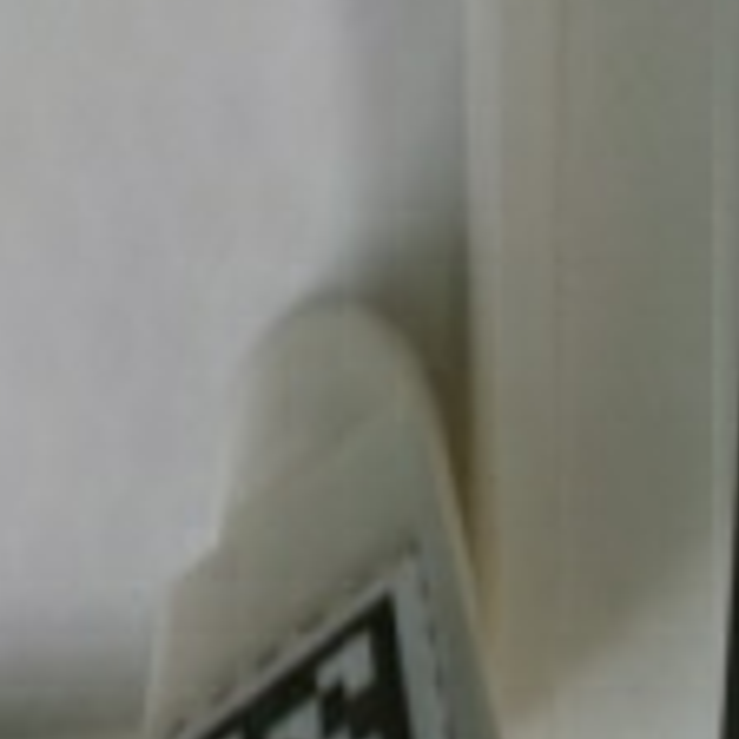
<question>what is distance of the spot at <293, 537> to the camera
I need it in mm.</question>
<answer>108</answer>
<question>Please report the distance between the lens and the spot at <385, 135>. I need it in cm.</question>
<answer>13.5</answer>
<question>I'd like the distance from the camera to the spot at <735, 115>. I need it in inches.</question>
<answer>4.4</answer>
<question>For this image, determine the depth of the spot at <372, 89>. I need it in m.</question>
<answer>0.134</answer>
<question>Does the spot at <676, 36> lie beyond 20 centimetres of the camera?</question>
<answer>No</answer>
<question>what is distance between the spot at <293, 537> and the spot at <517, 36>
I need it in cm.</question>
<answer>3.7</answer>
